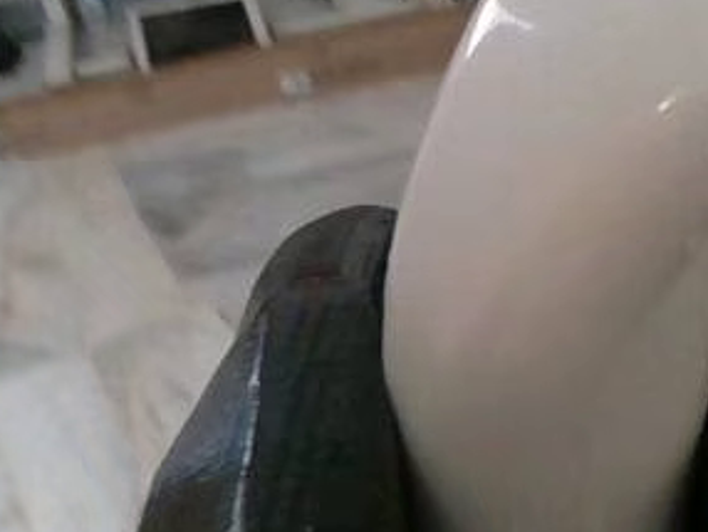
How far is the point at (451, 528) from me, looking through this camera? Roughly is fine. Around 3 inches
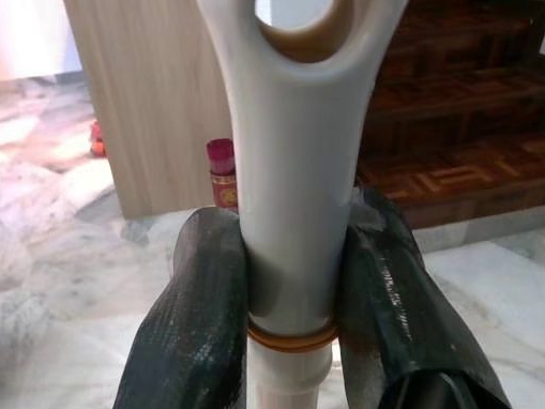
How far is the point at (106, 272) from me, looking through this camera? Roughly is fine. Around 49 inches
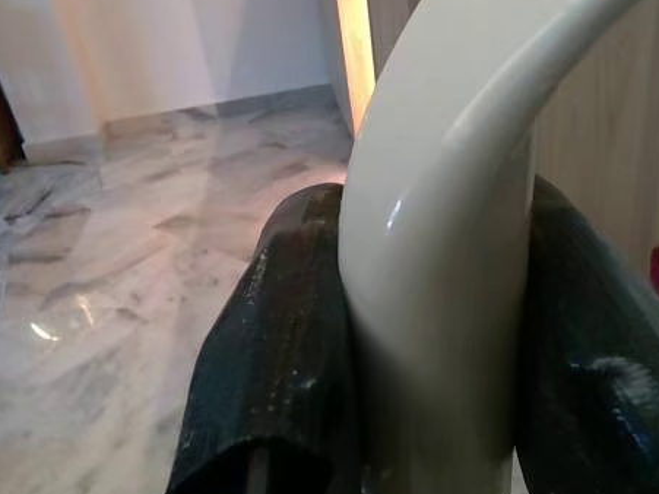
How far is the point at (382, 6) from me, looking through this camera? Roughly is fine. Around 40 inches
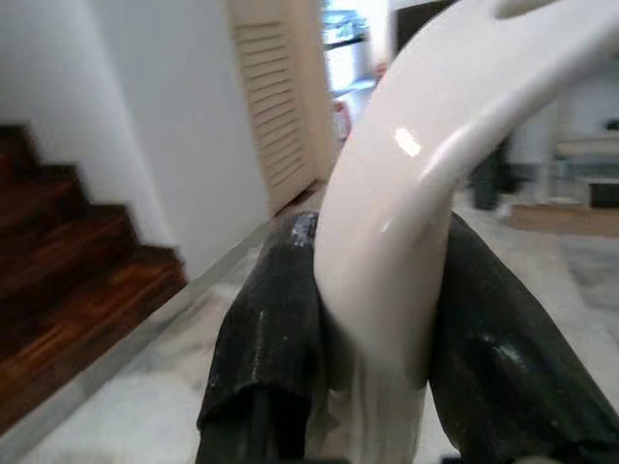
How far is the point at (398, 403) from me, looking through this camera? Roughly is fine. Around 3 inches
